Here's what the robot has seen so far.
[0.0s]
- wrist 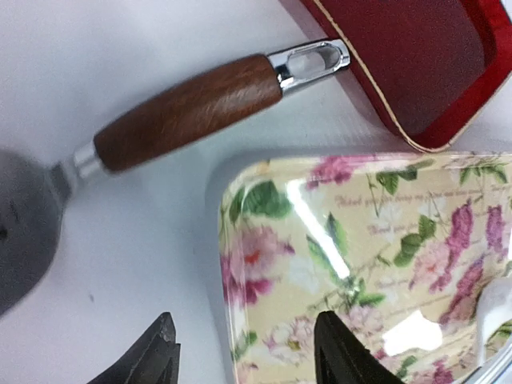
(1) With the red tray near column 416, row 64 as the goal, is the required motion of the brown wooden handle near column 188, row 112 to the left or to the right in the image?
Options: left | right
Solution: right
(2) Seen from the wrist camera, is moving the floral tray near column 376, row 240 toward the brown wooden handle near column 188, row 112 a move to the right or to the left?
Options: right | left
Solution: left
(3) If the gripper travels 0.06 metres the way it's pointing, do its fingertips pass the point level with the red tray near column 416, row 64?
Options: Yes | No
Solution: No
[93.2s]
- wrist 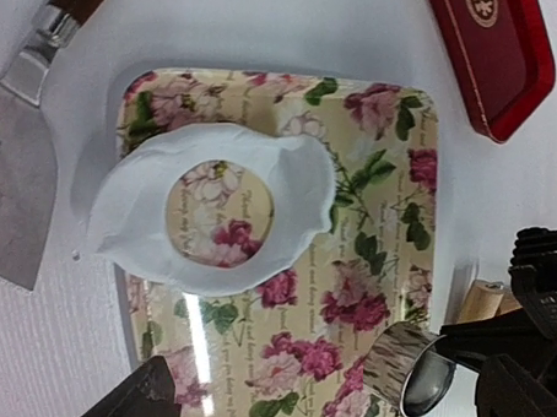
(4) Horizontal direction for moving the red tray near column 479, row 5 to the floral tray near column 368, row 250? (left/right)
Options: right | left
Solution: left
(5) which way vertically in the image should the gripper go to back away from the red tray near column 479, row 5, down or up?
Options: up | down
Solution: down
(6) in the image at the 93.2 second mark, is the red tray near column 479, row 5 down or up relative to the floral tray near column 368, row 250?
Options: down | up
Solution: up
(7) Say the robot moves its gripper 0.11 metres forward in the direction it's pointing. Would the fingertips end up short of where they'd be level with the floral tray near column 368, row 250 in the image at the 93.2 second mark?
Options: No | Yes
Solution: Yes
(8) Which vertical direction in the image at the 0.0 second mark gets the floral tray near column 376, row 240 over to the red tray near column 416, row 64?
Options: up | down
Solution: up
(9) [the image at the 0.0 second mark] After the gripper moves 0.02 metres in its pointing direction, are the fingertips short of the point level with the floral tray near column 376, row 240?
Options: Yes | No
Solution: Yes
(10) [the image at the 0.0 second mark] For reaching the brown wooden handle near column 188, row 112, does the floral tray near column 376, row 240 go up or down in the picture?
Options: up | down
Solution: up
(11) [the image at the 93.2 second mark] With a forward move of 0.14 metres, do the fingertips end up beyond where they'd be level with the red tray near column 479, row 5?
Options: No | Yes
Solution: No
